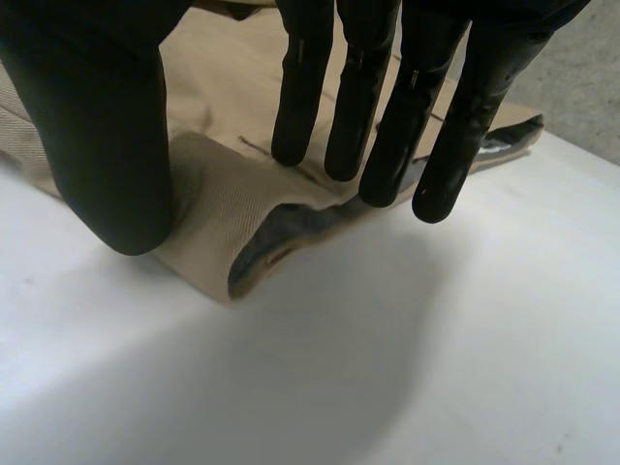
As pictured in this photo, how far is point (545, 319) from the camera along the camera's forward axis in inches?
10.95

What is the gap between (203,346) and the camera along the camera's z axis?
0.705 feet

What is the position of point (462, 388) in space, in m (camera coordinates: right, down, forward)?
(0.094, 0.096, 0.229)

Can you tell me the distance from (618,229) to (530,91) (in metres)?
0.249

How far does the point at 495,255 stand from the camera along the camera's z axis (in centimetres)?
31.4

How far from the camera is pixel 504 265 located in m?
0.308

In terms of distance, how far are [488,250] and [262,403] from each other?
0.223m

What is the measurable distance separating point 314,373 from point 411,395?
5.8 cm

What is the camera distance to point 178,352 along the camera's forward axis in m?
0.209

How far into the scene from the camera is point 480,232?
33.1cm

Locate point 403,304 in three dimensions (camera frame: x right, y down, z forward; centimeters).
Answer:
(6.7, 5.2, 26.3)

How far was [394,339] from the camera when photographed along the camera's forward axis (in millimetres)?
243

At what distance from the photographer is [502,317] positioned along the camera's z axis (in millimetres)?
271

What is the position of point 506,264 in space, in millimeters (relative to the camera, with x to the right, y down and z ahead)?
(163, 29, 309)

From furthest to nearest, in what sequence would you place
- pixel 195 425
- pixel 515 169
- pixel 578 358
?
pixel 515 169
pixel 578 358
pixel 195 425

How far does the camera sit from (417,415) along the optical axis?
0.697 ft

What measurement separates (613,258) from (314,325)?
29.5 centimetres

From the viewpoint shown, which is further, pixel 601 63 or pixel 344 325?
pixel 601 63

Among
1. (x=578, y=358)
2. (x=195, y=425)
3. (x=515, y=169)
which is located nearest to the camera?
(x=195, y=425)

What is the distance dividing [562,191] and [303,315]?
1.094 ft

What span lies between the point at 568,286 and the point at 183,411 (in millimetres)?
301

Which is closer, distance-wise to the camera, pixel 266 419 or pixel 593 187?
pixel 266 419

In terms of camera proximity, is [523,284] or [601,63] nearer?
[523,284]
